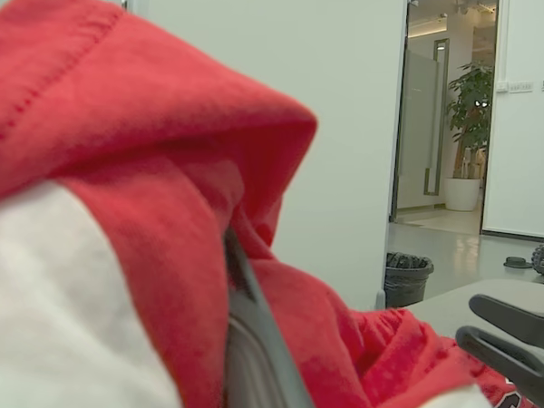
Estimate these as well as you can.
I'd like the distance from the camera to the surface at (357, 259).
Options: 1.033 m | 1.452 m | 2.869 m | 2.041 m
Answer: 1.452 m
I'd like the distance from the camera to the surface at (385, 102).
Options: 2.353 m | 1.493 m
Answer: 1.493 m
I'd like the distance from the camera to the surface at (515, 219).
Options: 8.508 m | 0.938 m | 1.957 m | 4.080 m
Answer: 4.080 m
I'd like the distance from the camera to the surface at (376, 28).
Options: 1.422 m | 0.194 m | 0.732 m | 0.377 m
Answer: 1.422 m
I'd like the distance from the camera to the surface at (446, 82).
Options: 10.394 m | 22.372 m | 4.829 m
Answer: 4.829 m
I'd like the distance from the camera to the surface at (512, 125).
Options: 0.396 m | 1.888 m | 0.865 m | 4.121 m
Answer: 4.121 m
